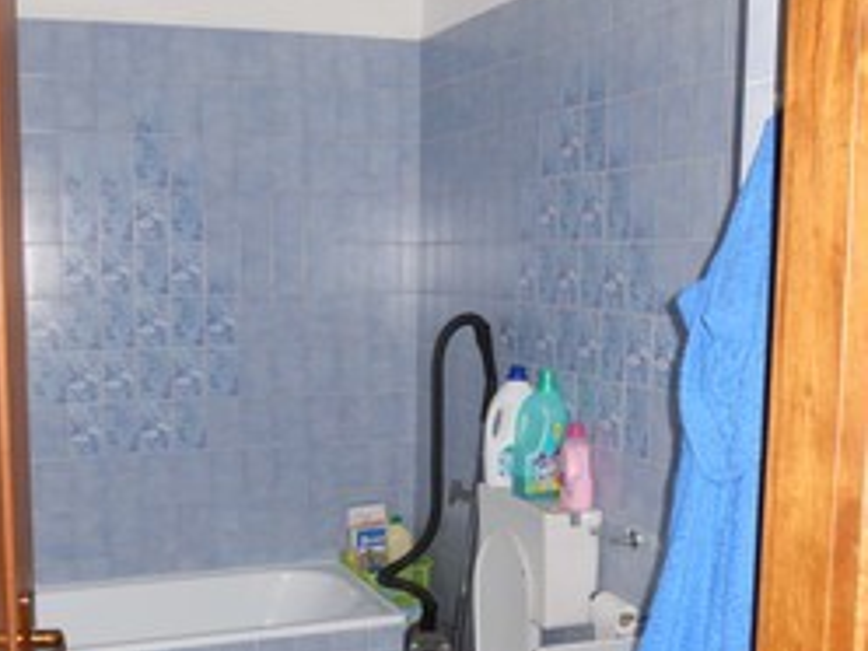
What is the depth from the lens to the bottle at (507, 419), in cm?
326.3
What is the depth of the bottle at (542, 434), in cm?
313.3
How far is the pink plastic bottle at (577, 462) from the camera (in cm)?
303.3
